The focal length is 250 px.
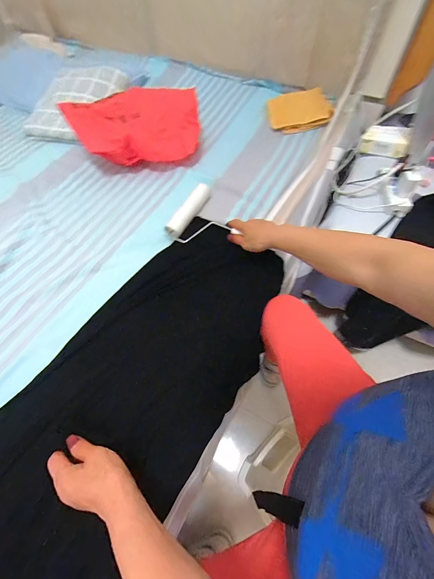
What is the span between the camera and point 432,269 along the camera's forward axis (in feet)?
1.008

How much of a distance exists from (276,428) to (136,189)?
2.723 feet

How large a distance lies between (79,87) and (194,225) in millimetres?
723

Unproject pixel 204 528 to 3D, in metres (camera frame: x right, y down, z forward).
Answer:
(-0.035, 0.646, 0.681)

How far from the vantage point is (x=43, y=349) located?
50.0cm

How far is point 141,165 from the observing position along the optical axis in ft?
2.448

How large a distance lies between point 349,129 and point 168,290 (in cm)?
77.7

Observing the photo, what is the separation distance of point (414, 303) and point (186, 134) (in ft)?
2.316

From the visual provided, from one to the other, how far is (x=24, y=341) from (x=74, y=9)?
179.0 centimetres

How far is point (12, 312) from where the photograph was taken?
1.721ft

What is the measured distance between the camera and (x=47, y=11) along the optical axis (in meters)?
1.338

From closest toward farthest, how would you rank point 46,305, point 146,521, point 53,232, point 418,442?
point 418,442 → point 146,521 → point 46,305 → point 53,232

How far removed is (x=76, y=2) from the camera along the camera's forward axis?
1278 mm

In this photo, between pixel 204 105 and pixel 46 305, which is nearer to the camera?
pixel 46 305

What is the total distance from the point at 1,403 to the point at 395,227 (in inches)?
38.29

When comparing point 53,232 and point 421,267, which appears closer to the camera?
point 421,267

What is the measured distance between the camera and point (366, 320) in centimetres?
84.6

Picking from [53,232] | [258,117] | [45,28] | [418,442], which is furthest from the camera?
[45,28]

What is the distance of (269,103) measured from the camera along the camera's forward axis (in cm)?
92.5

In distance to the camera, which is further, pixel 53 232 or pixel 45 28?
pixel 45 28

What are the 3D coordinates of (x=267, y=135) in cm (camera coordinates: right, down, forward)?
(16.9, -51.5, 84.1)

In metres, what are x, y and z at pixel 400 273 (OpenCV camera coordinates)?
(0.241, -0.021, 0.332)

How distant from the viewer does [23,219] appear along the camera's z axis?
0.650m
